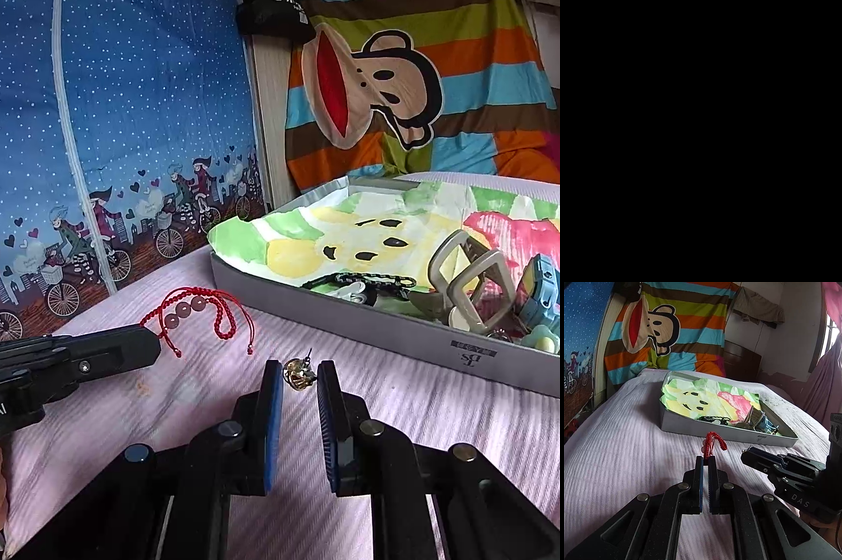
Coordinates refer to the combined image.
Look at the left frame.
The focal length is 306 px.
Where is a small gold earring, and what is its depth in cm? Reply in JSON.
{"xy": [297, 372], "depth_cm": 13.3}
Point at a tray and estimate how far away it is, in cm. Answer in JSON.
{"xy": [452, 359], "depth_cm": 13.9}
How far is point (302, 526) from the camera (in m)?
0.091
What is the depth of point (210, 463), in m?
0.064
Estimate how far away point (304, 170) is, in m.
1.318
